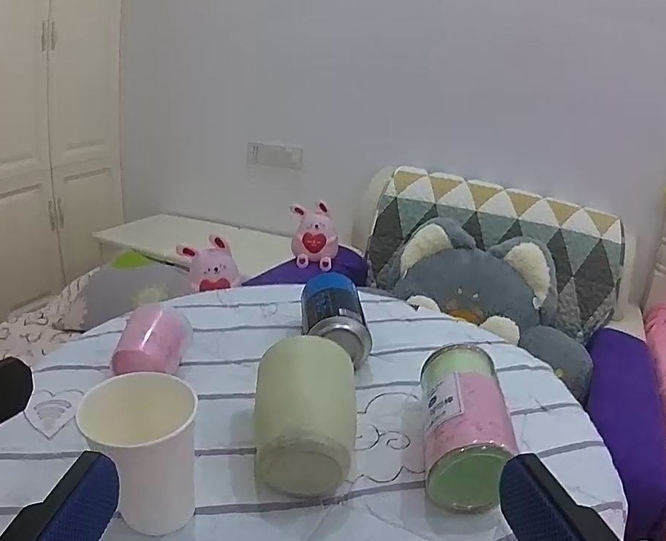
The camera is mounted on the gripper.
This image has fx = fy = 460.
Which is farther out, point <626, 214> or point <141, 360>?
point <626, 214>

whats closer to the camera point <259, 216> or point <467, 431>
point <467, 431>

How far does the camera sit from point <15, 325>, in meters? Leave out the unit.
1.27

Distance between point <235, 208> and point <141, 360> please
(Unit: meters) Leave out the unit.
1.43

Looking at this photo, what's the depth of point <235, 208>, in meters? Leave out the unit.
1.74

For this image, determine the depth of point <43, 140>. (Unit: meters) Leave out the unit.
1.64

